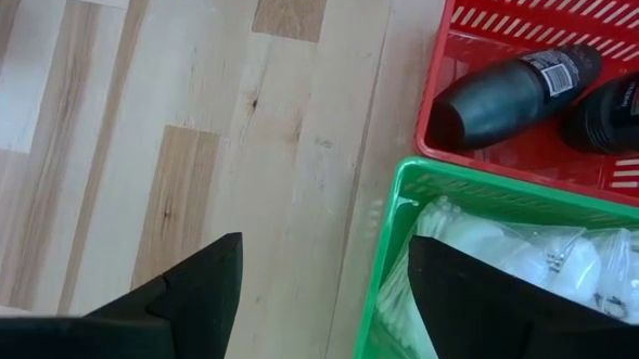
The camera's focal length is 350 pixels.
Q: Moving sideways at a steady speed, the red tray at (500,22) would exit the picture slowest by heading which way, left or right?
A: Left
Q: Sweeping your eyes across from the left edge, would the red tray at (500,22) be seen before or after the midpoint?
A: After
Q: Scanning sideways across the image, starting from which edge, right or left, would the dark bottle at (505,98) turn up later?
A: Left
